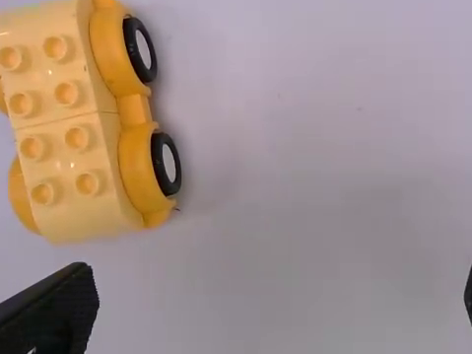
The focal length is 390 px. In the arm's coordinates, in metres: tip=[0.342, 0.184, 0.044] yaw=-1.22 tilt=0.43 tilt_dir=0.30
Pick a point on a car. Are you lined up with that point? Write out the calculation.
Car: pixel (70, 122)
Where the gripper would land: (276, 214)
Offset right in the image ≈ -0.072 m
Offset up in the image ≈ 0.041 m
Image right, in the arm's axes = (cos(yaw), sin(yaw)) = (cos(-1.22), sin(-1.22)) = (0.344, -0.939)
Image up, in the arm's axes = (-sin(yaw), cos(yaw)) = (0.939, 0.344)
Move = offset right * image right + offset up * image up = -0.072 * (0.344, -0.939) + 0.041 * (0.939, 0.344) = (0.014, 0.082) m
New position = tip + move = (0.342, 0.184) + (0.014, 0.082) = (0.356, 0.266) m
Distance to move = sqrt(0.014^2 + 0.082^2) = 0.083 m
Lined up (within 0.02 m)? 0.083 >= 0.02, so no
